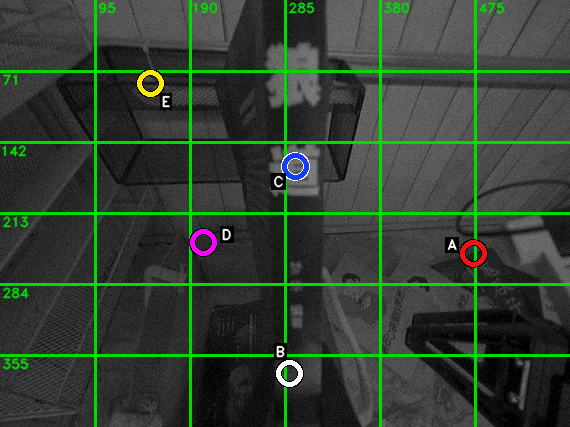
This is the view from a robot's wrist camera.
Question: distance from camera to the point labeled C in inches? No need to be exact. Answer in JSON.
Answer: {"answer_in": 2}

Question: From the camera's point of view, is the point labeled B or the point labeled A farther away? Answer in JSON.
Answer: {"answer": "point labeled A"}

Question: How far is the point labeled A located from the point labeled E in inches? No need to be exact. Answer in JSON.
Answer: {"answer_in": 27}

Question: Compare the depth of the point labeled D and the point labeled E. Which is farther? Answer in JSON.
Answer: {"answer": "point labeled D"}

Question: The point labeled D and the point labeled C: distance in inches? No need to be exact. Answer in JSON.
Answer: {"answer_in": 12}

